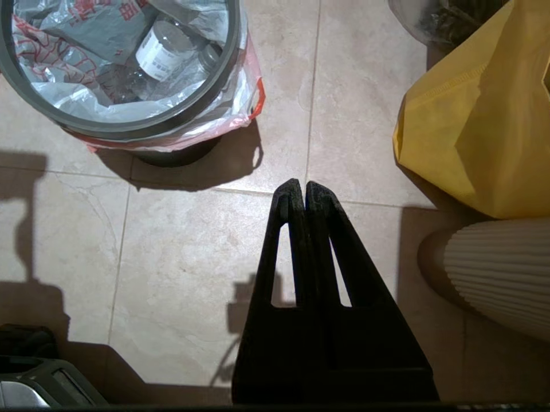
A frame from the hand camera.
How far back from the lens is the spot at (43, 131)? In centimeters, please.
64.7 centimetres
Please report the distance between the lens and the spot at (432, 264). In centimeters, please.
61.3 centimetres
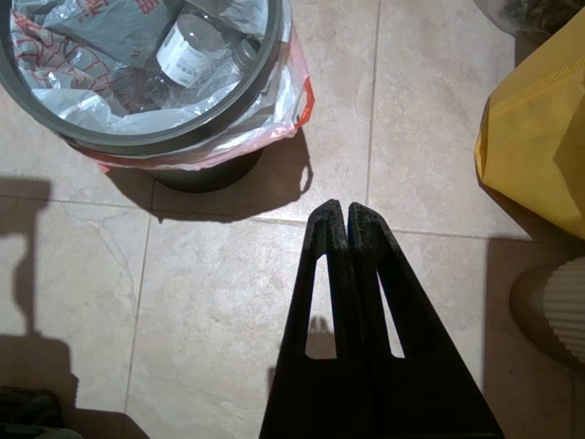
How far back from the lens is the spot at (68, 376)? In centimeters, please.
61.8 centimetres
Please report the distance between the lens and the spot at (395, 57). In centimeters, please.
67.4 centimetres
